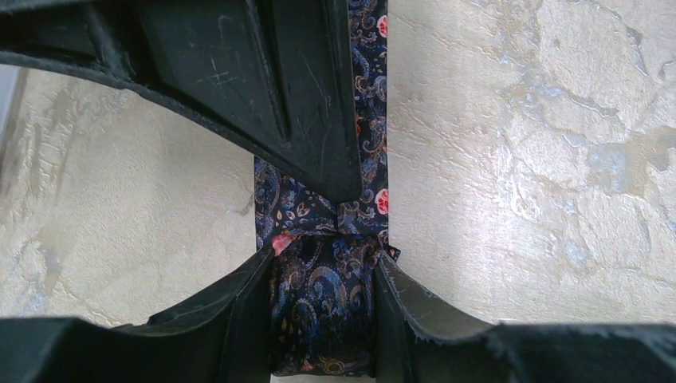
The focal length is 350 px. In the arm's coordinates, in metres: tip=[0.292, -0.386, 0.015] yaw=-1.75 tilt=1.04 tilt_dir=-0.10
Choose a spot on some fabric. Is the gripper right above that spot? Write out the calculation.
Fabric: pixel (306, 223)
Spot straight below the gripper: (325, 249)
Error right in the picture: about -0.010 m
Error up in the picture: about 0.011 m
Picture right, in the arm's axes = (cos(yaw), sin(yaw)) = (cos(-1.75), sin(-1.75)) = (-0.178, -0.984)
Picture up, in the arm's axes = (-sin(yaw), cos(yaw)) = (0.984, -0.178)
Move = error right * picture right + error up * picture up = -0.010 * (-0.178, -0.984) + 0.011 * (0.984, -0.178) = (0.013, 0.008) m
Goal = tip + move = (0.292, -0.386) + (0.013, 0.008) = (0.305, -0.378) m
Distance to move = sqrt(0.013^2 + 0.008^2) = 0.015 m
Lined up (within 0.02 m)? 0.015 < 0.02, so yes
